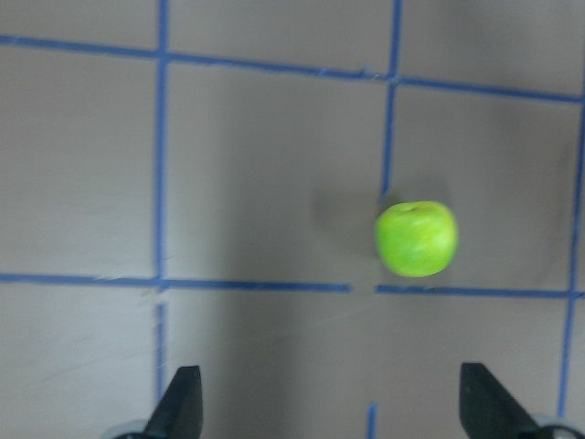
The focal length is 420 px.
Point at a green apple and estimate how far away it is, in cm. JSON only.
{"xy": [415, 232], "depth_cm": 41.1}
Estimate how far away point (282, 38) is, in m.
0.449
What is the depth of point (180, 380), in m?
0.133
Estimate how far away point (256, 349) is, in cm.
47.1
